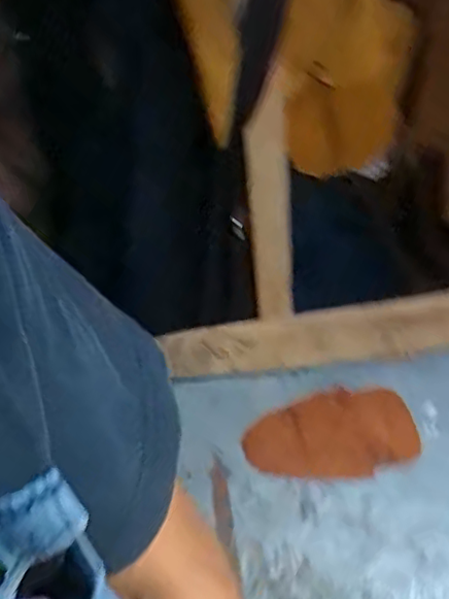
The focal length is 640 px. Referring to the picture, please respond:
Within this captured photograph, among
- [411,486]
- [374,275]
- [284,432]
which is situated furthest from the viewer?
[374,275]

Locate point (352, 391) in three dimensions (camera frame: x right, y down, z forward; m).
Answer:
(0.130, 0.093, 0.632)

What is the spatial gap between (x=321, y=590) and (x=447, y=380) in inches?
10.31

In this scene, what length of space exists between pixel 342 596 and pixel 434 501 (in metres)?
0.121

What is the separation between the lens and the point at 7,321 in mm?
228

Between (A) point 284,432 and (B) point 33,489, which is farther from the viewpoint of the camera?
(A) point 284,432

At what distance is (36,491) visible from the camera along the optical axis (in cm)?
23.1

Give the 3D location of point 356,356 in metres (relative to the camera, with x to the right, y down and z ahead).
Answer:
(0.147, 0.063, 0.697)

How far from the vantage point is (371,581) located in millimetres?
492

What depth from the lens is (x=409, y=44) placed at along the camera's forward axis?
1.276 metres

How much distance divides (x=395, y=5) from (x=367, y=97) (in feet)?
0.541

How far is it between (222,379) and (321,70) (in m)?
0.837

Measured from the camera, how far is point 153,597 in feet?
0.975

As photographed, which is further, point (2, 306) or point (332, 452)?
point (332, 452)

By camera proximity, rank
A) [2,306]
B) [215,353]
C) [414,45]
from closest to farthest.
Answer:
1. [2,306]
2. [215,353]
3. [414,45]

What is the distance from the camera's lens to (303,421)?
0.618 meters

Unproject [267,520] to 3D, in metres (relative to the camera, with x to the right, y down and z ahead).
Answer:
(0.037, 0.195, 0.545)

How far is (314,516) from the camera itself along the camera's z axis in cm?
54.4

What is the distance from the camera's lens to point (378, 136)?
1.380 metres

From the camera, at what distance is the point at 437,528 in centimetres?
51.7

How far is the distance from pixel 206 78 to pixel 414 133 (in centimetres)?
45.1

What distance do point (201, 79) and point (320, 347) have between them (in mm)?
852

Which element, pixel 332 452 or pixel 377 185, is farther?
pixel 377 185
